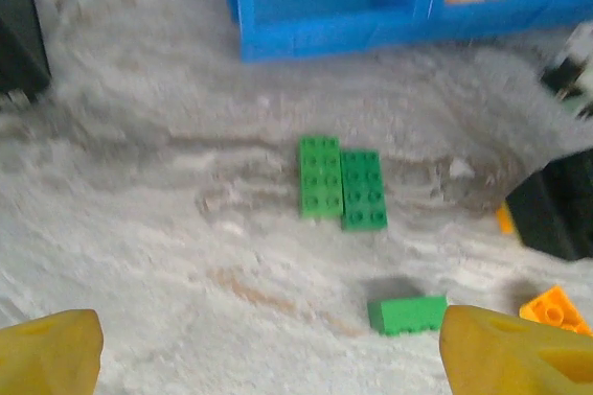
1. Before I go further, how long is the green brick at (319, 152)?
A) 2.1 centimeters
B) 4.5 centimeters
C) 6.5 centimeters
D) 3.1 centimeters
C
